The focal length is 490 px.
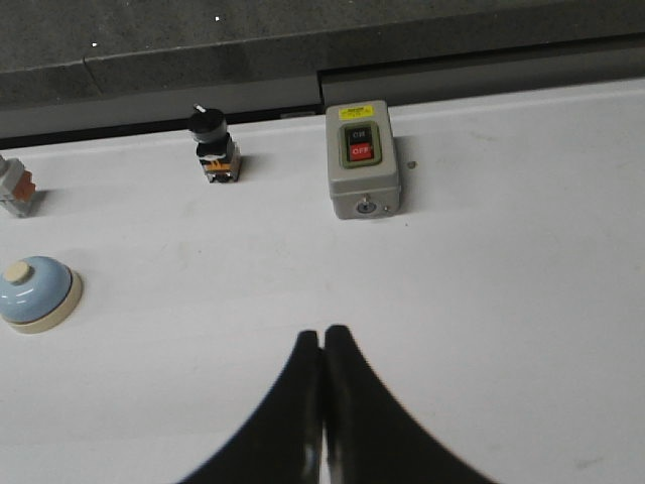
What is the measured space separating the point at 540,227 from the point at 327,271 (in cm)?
17.5

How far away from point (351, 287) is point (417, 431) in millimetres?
319

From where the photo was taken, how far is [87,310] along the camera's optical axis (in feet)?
1.354

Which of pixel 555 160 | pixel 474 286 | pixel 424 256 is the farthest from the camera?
pixel 555 160

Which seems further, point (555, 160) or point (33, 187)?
point (33, 187)

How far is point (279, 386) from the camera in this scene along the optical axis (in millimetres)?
86

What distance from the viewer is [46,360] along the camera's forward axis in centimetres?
38.7

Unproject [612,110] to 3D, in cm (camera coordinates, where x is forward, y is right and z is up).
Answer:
(47.9, 28.0, 11.5)

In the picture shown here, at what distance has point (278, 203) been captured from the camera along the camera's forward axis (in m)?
0.461

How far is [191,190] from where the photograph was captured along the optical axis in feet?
1.600

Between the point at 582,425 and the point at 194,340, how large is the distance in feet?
0.880

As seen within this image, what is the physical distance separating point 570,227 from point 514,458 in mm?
190

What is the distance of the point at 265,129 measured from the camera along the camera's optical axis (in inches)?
20.98

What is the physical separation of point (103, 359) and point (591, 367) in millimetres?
345

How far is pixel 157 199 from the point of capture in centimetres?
48.6

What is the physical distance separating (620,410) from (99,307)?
0.383m

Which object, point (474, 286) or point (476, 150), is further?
point (476, 150)

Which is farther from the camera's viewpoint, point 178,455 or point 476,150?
point 476,150

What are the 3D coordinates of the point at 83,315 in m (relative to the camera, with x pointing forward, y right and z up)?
(0.409, -0.193, -0.069)

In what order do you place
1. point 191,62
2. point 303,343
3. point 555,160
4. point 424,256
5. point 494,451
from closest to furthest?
point 303,343
point 494,451
point 424,256
point 555,160
point 191,62

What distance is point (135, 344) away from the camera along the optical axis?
385 millimetres

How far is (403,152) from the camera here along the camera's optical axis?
0.481 m

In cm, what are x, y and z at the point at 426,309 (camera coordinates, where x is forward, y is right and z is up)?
(36.9, 8.0, -5.8)
